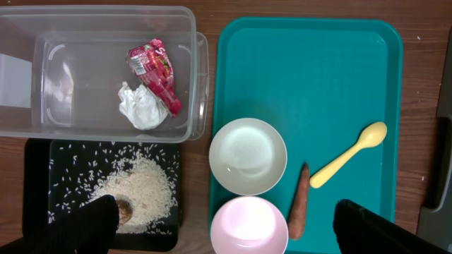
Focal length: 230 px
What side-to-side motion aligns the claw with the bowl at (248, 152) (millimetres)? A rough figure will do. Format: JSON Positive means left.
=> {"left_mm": -38}
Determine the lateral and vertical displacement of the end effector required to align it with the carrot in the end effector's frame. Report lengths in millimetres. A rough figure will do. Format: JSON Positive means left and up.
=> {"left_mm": -116, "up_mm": -227}
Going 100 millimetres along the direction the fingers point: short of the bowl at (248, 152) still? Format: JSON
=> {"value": true}
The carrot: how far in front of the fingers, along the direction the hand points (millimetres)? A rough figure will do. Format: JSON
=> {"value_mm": 199}
